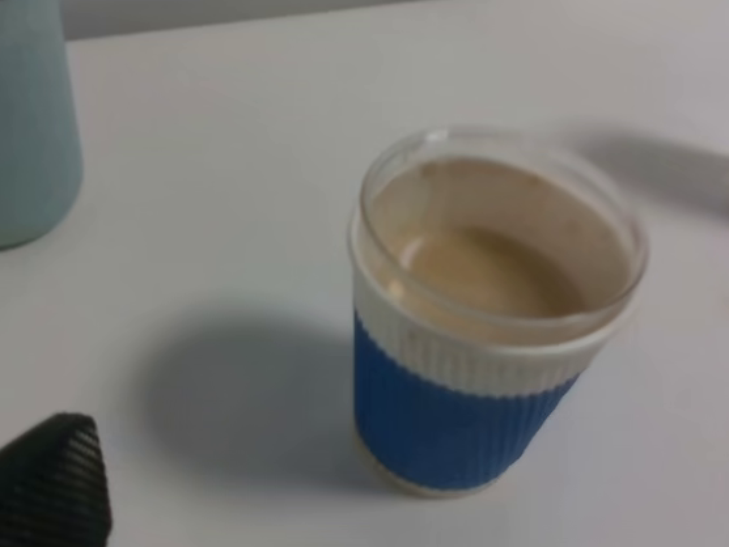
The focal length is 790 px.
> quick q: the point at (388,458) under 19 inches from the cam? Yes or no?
yes
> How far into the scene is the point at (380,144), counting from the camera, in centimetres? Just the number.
47.1
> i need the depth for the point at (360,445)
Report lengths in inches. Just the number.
12.3
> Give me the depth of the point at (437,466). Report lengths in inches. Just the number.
11.0
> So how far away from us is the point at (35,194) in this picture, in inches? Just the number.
14.2
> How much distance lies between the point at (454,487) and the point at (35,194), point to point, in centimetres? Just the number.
22.4
